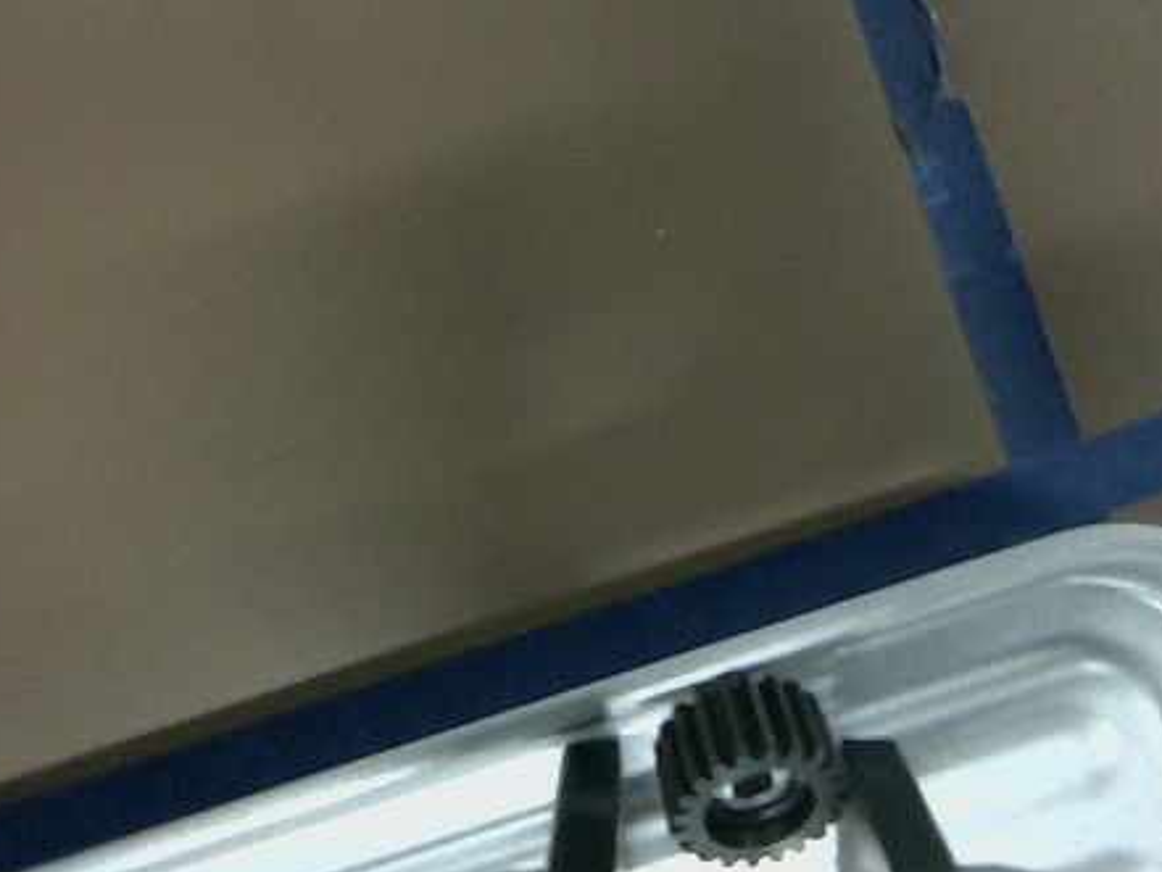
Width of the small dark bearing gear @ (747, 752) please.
About 0.021 meters.
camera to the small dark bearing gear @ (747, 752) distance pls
About 0.143 meters.
